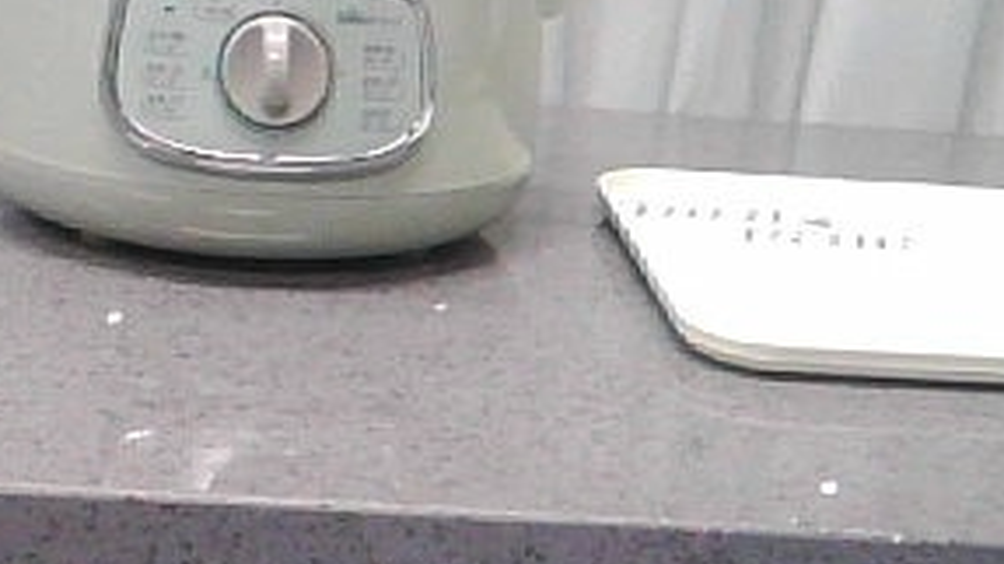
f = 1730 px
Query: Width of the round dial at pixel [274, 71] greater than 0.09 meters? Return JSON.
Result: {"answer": false}
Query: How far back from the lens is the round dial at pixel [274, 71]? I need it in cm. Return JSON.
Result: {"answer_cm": 61}
